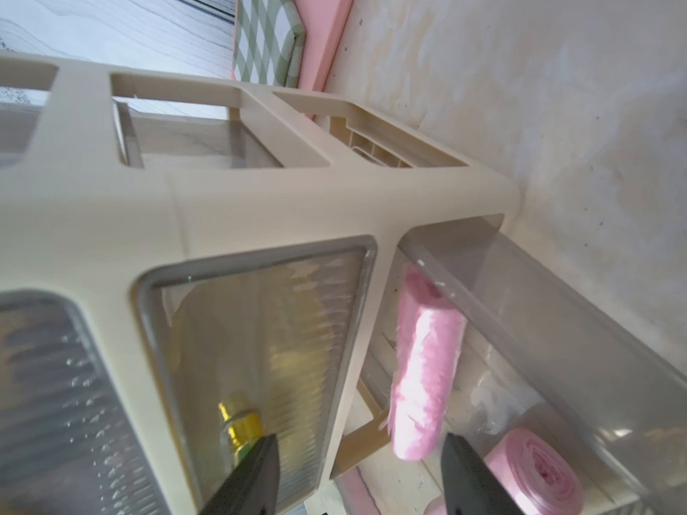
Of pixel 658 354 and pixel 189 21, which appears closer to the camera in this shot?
pixel 658 354

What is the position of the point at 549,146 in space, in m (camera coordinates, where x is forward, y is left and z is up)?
(0.123, -0.087, 0.044)

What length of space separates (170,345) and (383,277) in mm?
66

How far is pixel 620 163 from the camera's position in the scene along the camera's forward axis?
104mm

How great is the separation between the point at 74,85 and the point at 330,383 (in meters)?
0.145

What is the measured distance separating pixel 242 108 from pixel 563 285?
183mm

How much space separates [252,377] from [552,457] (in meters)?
0.132

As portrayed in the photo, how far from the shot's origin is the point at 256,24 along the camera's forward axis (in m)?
0.324

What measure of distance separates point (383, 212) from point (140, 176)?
2.43 inches

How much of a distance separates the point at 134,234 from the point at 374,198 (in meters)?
0.060

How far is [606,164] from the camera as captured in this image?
0.107m

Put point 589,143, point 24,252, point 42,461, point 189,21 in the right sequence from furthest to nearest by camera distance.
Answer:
point 189,21, point 589,143, point 42,461, point 24,252

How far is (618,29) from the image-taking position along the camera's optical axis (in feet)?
0.326

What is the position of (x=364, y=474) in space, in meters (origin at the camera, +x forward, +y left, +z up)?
(0.326, -0.024, -0.225)

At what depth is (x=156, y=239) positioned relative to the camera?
0.066m

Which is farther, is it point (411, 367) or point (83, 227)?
point (411, 367)

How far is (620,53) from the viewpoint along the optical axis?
100 millimetres

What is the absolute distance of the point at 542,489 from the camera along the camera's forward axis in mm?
112

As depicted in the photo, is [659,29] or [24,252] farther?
[659,29]

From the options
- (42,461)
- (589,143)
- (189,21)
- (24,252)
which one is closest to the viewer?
(24,252)

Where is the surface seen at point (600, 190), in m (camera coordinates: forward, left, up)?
(0.110, -0.099, 0.024)

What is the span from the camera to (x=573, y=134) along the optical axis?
0.376ft

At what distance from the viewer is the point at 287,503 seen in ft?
0.589
